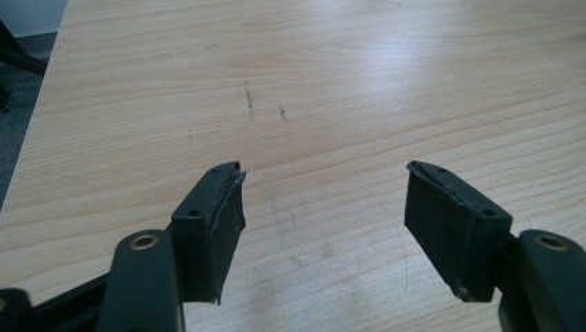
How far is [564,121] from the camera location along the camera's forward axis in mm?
201

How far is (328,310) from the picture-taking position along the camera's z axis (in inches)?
5.37

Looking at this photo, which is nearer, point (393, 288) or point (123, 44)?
point (393, 288)

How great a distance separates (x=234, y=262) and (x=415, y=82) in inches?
7.15

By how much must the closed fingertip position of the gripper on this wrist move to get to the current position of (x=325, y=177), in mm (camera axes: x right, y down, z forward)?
(9, -1, 64)

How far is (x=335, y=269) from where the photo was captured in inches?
5.79

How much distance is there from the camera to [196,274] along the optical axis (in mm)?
73

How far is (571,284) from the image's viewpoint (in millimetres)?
53

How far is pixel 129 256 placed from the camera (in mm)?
63

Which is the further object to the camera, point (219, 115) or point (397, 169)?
point (219, 115)

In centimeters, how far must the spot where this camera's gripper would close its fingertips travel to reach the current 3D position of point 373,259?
6.1

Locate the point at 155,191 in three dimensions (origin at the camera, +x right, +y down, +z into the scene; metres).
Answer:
(-0.080, 0.015, 0.174)

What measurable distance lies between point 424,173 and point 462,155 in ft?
0.373

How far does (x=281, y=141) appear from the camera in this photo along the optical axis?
0.194 m

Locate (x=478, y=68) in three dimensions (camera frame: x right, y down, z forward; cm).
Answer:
(14.6, -7.7, 23.4)

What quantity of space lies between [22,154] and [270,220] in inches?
6.59

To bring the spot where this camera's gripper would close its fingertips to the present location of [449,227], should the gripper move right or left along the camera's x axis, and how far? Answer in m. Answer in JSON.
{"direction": "right", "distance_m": 0.032}

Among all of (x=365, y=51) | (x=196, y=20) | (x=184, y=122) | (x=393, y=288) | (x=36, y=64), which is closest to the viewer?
(x=393, y=288)

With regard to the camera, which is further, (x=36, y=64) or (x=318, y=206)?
(x=36, y=64)

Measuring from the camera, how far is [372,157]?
7.32 inches

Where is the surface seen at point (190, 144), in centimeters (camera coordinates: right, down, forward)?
(-6.7, -1.4, 19.3)

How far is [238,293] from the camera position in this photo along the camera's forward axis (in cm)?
14.1

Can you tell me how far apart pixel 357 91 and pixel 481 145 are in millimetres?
89

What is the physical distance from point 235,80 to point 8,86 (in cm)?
142.3

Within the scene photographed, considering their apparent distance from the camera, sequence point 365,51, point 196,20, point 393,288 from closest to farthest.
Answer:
point 393,288, point 365,51, point 196,20

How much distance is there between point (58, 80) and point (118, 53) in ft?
0.161

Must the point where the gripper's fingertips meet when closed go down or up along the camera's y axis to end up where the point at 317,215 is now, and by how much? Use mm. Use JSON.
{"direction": "down", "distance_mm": 19}
